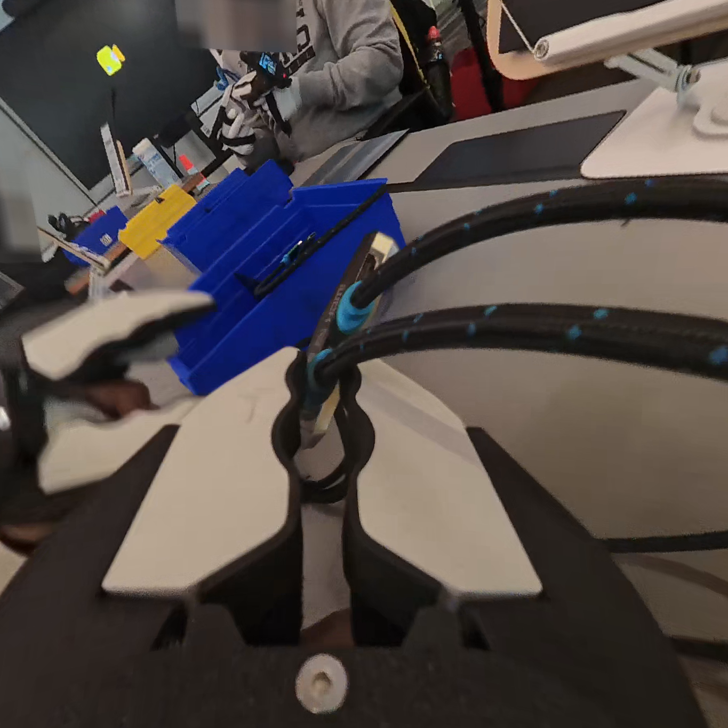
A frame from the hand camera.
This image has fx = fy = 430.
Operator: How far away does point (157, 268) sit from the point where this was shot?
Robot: Approx. 129.9 cm.
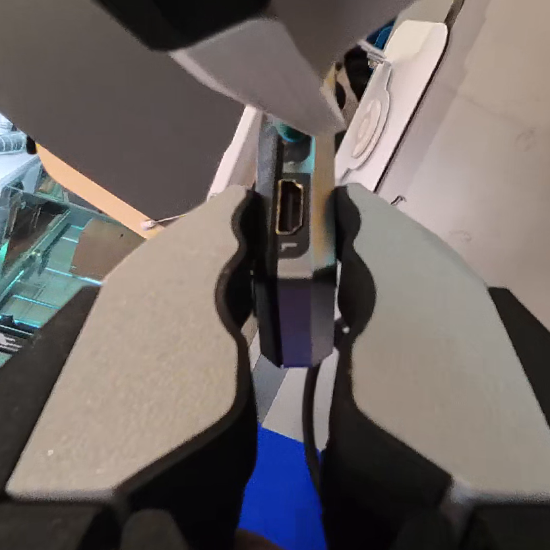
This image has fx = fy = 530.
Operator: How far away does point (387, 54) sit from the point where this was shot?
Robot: Approx. 55.7 cm.
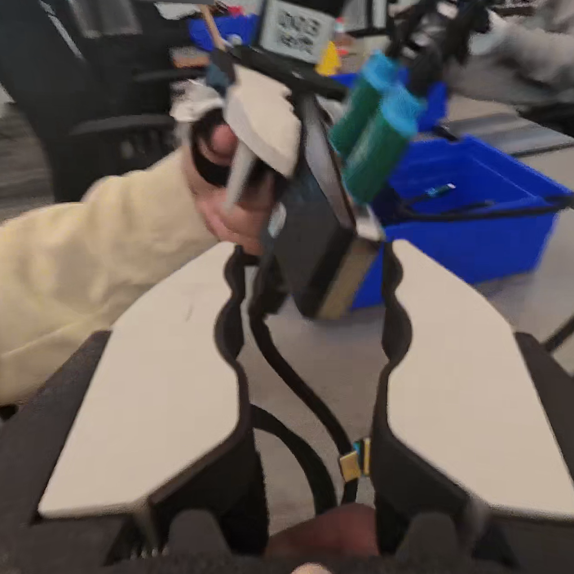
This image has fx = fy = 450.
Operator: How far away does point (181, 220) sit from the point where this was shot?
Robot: Approx. 33.4 cm.
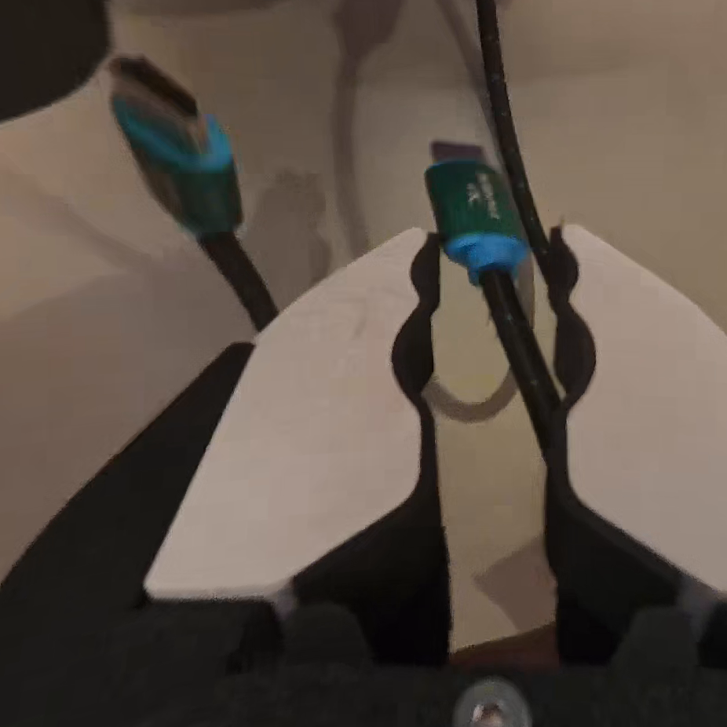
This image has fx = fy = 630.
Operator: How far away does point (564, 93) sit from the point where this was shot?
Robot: Approx. 23.1 cm.
